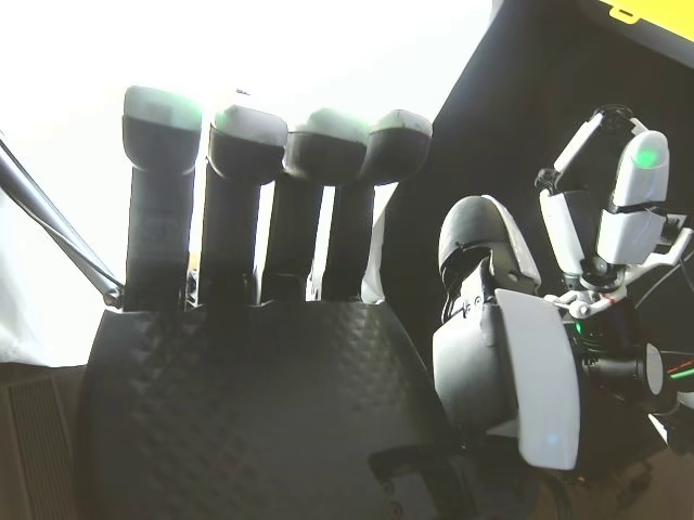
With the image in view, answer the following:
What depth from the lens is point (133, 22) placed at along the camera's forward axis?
0.302 metres

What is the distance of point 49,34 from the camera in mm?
277

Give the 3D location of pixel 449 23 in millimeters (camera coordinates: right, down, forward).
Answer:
(136, -339, 458)

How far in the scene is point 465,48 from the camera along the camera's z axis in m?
0.494

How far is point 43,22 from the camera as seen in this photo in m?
0.270

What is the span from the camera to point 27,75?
288 millimetres

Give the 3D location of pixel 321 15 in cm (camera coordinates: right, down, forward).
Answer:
(-3.3, -29.3, 38.4)

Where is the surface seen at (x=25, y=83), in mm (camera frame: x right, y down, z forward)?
(-292, -168, 291)

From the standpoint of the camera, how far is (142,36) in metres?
0.313

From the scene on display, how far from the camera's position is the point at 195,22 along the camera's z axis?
0.329 m

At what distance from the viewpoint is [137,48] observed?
318mm

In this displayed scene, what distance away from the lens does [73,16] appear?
27.8 centimetres
